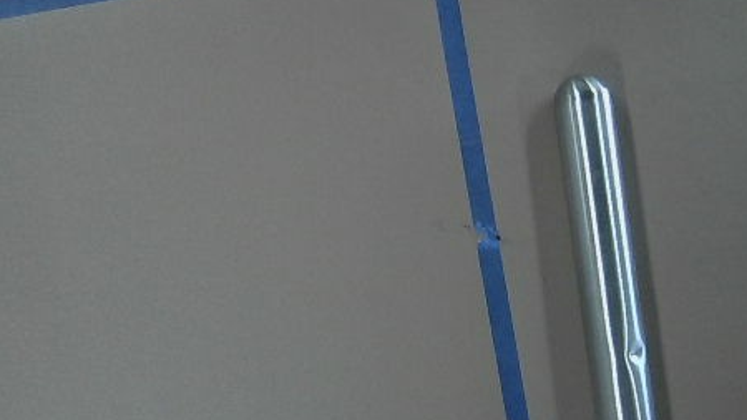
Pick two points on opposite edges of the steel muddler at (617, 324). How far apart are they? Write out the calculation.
Physical size ≈ 2.7 cm
Endpoints: (584, 328), (648, 321)
Apparent size = sqrt((648 - 584)^2 + (328 - 321)^2) = 64 px
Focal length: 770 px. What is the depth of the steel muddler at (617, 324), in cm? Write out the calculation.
Depth = focal length * physical size / apparent size = 770 * 2.7 / 64 = 32.5 cm
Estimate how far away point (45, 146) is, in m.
0.34
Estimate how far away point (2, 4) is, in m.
0.34
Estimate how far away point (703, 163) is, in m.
0.34
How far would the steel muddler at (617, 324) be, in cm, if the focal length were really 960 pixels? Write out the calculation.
Depth = focal length * physical size / apparent size = 960 * 2.7 / 64 = 40.5 cm
